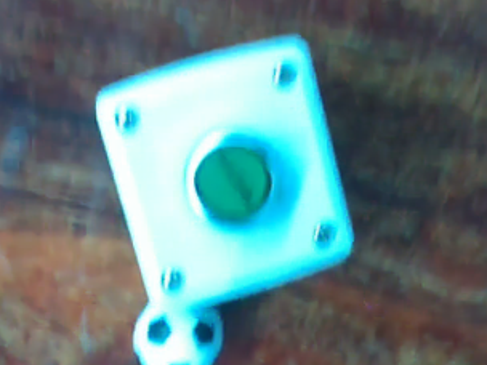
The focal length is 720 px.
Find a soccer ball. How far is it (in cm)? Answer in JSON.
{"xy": [178, 335], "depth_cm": 27.7}
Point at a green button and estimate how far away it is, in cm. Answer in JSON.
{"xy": [231, 175], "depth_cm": 21.9}
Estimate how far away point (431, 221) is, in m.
0.32
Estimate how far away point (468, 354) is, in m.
0.33
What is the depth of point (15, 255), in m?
0.30
